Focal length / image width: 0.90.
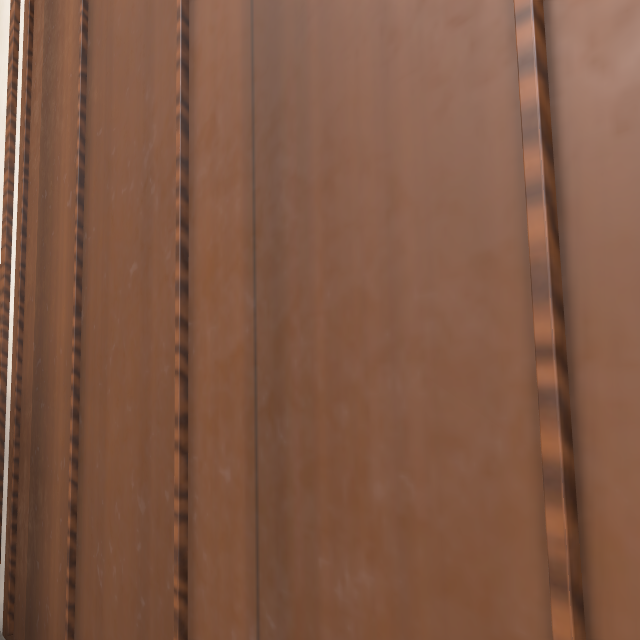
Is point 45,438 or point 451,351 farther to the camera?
point 45,438

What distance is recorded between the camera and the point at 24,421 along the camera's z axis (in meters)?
1.718

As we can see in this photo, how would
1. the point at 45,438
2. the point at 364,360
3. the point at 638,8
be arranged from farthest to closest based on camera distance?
1. the point at 45,438
2. the point at 364,360
3. the point at 638,8

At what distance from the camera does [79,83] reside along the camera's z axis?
4.507ft

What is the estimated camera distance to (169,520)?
2.958 ft

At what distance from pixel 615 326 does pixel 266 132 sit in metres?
0.501

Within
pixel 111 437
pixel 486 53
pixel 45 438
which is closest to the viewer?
pixel 486 53

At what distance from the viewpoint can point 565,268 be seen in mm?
411

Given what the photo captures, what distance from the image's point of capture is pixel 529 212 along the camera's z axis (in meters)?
0.419

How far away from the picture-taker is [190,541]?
2.765 ft

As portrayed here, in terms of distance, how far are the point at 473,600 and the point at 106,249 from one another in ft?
3.296

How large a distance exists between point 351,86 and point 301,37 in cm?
12.9

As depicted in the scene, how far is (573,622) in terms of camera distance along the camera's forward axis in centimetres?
38.0

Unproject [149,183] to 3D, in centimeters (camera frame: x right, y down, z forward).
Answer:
(-30.4, -24.3, 103.6)

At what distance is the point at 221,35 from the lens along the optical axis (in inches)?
33.25

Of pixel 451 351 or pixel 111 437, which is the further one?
pixel 111 437

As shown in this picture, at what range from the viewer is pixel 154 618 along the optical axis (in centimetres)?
92.7

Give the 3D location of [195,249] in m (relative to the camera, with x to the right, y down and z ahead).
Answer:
(-0.188, -0.106, 0.877)

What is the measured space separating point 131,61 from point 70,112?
43.3cm

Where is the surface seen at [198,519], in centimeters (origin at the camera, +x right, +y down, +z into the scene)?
(-17.3, 28.3, 82.7)

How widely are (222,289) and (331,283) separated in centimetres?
23.8

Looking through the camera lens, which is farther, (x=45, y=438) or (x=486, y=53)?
(x=45, y=438)

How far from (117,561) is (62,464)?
0.408 m
